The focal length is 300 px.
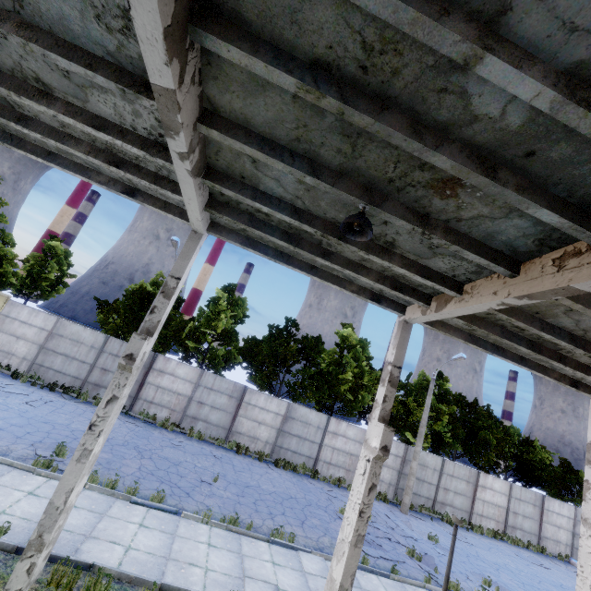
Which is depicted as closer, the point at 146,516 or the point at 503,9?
the point at 503,9

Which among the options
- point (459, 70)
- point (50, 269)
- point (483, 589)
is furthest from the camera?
point (50, 269)

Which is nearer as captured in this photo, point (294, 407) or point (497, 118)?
point (497, 118)

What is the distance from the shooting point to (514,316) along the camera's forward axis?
6.37 meters

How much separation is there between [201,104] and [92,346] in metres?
18.5

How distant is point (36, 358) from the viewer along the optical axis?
1720cm

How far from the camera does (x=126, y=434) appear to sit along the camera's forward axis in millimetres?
14297

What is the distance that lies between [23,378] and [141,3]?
20.3 m

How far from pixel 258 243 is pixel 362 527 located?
7.02 meters

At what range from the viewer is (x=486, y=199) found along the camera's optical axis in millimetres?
4176

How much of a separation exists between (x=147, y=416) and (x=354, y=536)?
49.9ft

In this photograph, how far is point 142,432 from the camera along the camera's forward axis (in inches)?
605

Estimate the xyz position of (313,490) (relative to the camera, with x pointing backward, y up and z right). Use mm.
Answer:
(-16281, -10761, 992)

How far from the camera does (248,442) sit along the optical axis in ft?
61.7

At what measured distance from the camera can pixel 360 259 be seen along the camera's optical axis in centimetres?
674

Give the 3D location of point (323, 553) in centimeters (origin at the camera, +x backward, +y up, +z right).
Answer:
(-1003, -876, 96)

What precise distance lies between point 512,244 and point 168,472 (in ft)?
45.5

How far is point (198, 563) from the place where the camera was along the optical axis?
7.61 meters

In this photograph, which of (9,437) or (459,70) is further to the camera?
(9,437)

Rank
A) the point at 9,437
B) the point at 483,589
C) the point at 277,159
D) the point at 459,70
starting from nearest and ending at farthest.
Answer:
1. the point at 459,70
2. the point at 277,159
3. the point at 9,437
4. the point at 483,589

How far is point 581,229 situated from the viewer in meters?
3.77

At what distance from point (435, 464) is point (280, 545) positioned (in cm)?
1585

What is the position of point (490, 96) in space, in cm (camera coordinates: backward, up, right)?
(-304, 205, 201)
